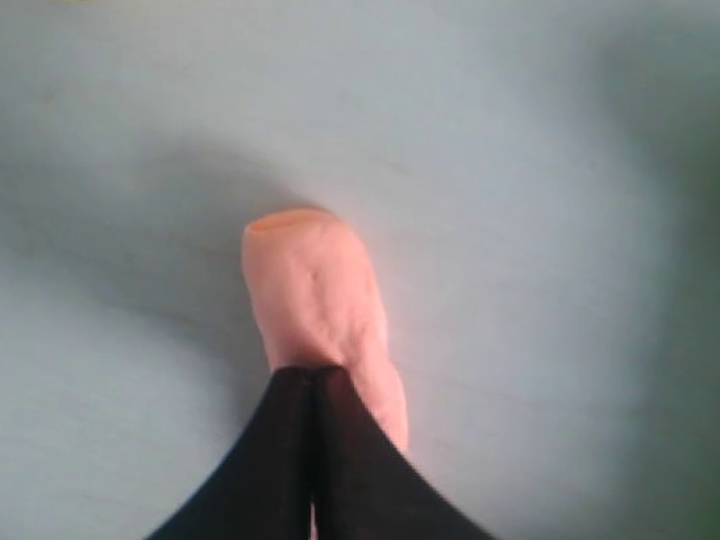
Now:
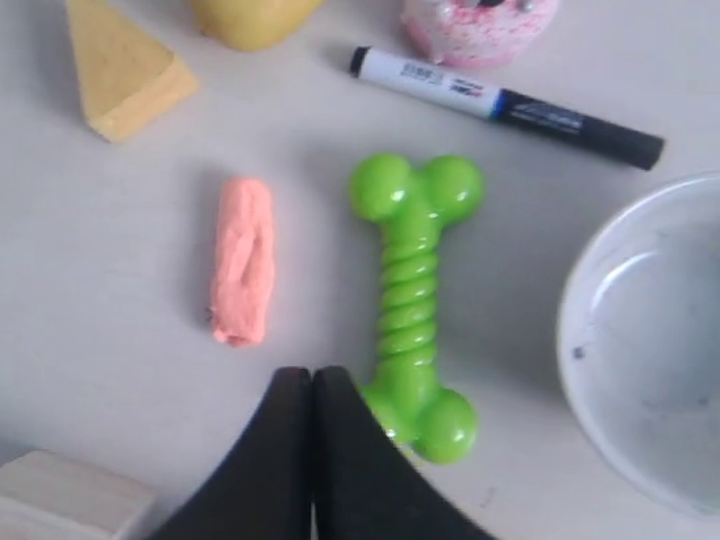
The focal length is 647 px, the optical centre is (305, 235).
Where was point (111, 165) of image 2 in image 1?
[52, 36]
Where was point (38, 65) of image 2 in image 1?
out of view
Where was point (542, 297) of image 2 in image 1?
out of view
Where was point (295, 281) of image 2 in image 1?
[531, 356]
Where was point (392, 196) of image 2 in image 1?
out of view
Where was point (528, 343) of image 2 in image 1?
out of view
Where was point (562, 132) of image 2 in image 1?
out of view
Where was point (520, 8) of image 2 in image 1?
out of view
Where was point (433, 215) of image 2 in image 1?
out of view
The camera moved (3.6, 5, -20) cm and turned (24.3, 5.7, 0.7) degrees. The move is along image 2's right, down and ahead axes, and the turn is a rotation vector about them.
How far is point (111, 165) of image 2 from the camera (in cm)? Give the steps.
Match in image 1: (52, 36)
Lens distortion: small
With the camera's turn undone = (52, 36) rotated by (-24.3, -5.7, -0.7) degrees = (-16, 318)
Shift in y = 318 − 165 = 153 px
Pixels from centre = 318 − 235 = 83 px
Depth = (focal length × move down − pixels from centre × move ahead) ÷ shift = (647 × 5 − 83 × (-20)) ÷ 153 = (3235 − (-1660)) ÷ 153 = 4895 ÷ 153 = 32.0 cm
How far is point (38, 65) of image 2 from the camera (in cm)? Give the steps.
Match in image 1: out of view, so can't triangulate
Depth by eye ≈ 32.9 cm
